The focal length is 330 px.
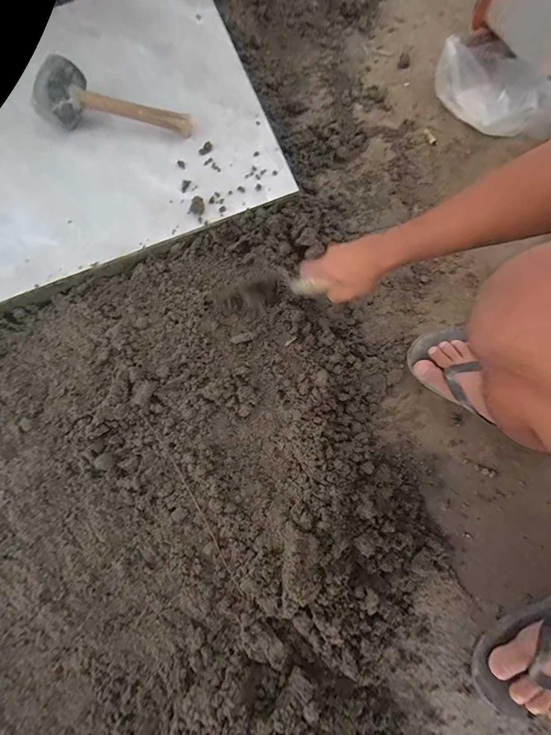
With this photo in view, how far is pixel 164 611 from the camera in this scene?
0.475 m

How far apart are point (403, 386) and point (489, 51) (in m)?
0.669

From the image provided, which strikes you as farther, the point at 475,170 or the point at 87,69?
the point at 87,69

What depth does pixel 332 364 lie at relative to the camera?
1.791 ft

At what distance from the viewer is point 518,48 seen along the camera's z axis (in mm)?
660

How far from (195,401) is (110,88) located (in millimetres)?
699

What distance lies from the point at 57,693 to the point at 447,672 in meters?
0.547

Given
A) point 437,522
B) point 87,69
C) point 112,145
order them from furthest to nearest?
1. point 87,69
2. point 112,145
3. point 437,522

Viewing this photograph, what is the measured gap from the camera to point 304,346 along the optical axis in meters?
0.558

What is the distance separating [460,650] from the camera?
465 mm

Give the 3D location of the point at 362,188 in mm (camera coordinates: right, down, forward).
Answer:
(171, -350, 649)

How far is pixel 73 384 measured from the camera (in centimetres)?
56.8

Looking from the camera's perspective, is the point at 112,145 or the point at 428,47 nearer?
the point at 112,145

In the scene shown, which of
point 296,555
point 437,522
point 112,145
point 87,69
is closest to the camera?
point 296,555

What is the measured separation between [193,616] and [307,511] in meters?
0.217

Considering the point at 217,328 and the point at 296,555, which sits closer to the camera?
the point at 296,555

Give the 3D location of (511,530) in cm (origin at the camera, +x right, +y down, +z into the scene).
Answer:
(36.1, 24.9, 50.5)

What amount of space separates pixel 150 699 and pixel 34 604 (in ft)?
0.701

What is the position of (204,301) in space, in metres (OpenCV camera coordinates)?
(-0.125, -0.115, 0.578)

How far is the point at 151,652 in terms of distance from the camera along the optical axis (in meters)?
0.462

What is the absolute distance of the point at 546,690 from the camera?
1.424ft

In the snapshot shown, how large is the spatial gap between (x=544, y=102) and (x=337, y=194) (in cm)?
43.0

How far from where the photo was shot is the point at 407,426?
54.8cm
